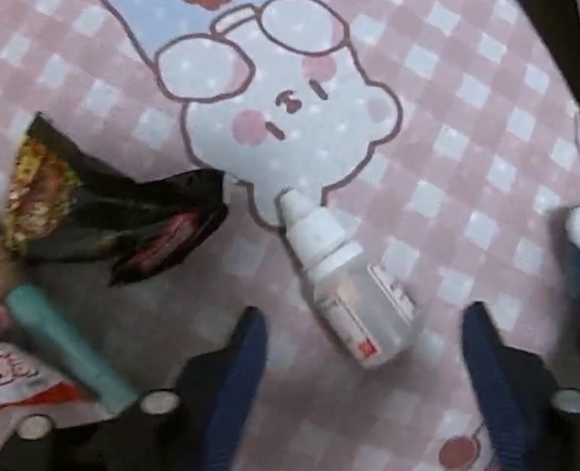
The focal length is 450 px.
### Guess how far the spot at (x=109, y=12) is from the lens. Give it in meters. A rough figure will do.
0.15 metres

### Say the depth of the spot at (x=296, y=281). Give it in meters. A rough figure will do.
0.15 metres

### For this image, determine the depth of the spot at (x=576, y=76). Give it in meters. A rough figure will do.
0.94 metres

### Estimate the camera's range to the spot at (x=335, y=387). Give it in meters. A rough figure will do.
0.15 metres

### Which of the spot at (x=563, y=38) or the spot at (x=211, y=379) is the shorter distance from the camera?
the spot at (x=211, y=379)

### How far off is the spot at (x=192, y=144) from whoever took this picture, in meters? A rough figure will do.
0.15 metres

